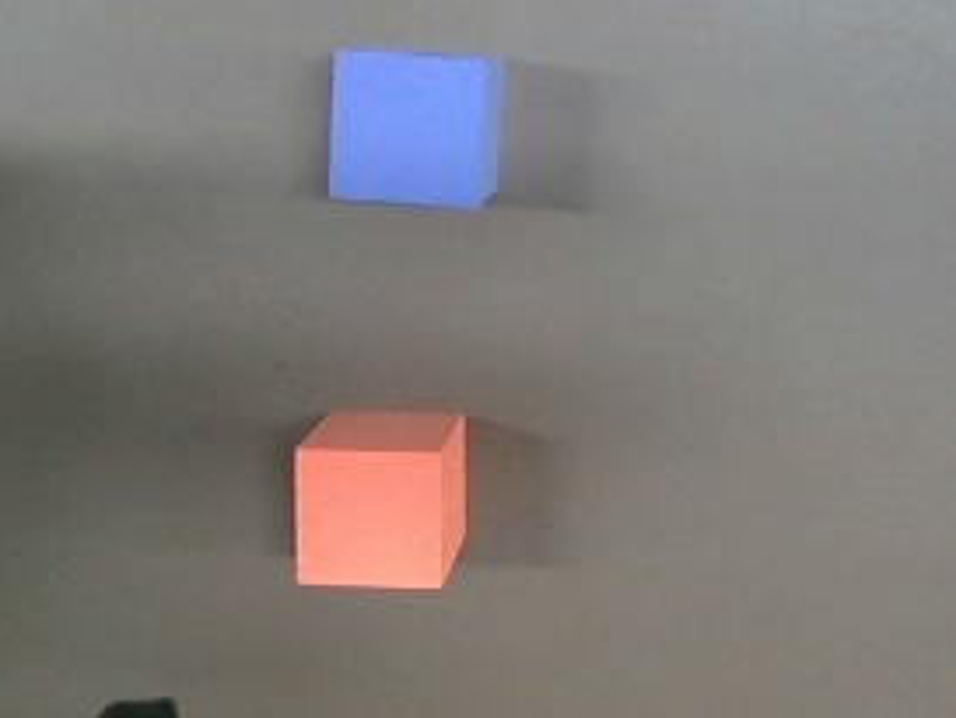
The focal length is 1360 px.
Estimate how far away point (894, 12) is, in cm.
59.0
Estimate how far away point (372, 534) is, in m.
0.570
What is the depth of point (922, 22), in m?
0.591
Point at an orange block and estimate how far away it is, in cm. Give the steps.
Pixel: (372, 474)
Edges: (379, 415), (379, 586)
Apparent size = 586 - 415 = 171 px
True size ≈ 7.5 cm
Depth = focal length · true size / apparent size = 1360 · 7.5 / 171 = 59.6 cm
